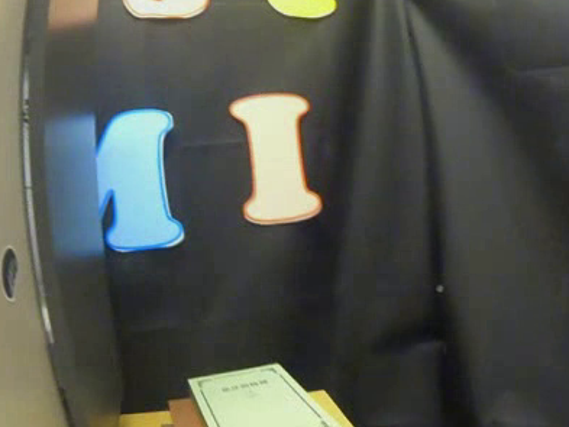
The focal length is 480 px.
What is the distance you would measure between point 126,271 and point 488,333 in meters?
0.684

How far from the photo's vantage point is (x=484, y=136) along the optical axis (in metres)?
0.825

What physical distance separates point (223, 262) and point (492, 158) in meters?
0.560

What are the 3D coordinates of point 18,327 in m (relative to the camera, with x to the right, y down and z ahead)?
(-0.205, 0.091, 0.302)

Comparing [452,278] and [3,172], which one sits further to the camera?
[452,278]

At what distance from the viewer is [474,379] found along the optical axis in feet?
2.547

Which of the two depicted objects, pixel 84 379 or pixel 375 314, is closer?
pixel 84 379

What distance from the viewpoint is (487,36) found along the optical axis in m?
0.814

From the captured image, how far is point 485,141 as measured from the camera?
822mm

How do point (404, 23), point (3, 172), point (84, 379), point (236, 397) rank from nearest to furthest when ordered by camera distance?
point (3, 172) < point (84, 379) < point (236, 397) < point (404, 23)

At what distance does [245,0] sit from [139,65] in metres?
0.300

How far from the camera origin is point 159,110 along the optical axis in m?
0.838

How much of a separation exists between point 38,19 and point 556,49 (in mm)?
798

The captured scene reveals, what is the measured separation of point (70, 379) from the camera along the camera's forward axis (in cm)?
36.8

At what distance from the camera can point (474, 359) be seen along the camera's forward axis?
0.789m

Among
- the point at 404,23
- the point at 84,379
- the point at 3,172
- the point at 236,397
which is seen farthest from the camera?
the point at 404,23

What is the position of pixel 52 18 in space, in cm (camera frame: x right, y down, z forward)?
(-21.5, -22.7, 37.3)

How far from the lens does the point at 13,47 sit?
1.065ft

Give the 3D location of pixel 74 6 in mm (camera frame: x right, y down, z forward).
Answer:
(-248, -304, 479)

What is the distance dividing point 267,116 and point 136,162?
28.0cm

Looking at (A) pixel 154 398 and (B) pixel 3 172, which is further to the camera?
(A) pixel 154 398

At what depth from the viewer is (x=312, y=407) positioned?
1.920 ft

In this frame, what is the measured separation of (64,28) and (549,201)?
771 mm
